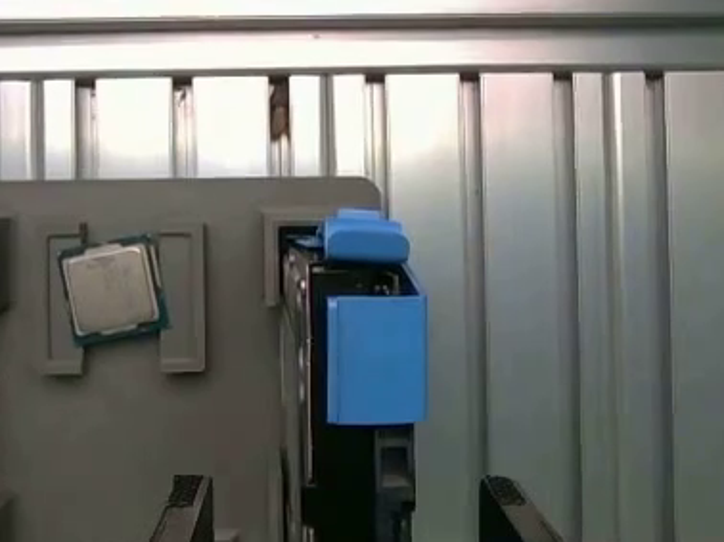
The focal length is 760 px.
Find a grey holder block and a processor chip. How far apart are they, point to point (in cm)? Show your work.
Grey holder block: at (181, 242), depth ≈ 29.5 cm
Processor chip: at (112, 280), depth ≈ 29.0 cm
Offset across the image ≈ 2.9 cm
Depth offset = 29.5 − 29.0 = 0.5 cm
Total distance = √(offset across the image² + depth offset²) = √(2.9² + 0.5²) = 2.9 cm
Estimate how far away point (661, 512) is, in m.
0.317
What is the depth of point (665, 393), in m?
0.318
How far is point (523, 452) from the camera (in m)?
0.315
